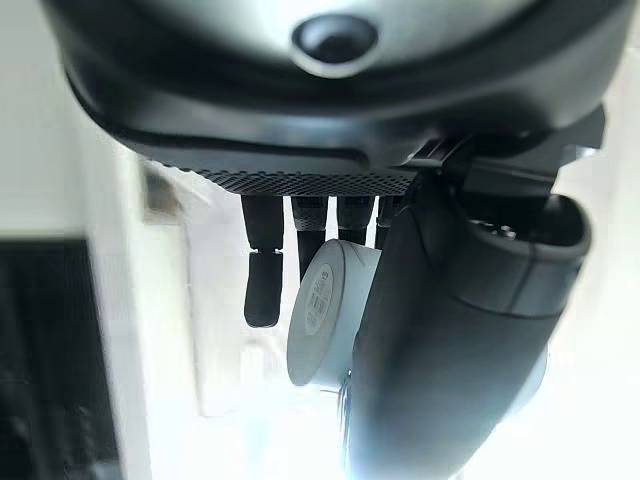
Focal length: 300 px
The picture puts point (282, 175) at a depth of 8.4 centimeters.
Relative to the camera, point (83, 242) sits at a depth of 35.4 centimeters.
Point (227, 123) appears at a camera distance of 5.0 centimeters.
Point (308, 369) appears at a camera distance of 10.5 centimeters.
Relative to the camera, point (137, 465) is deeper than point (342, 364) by 29.3 centimeters.
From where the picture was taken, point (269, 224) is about 15.1 centimeters away.
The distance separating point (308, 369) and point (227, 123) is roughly 8.3 centimeters.
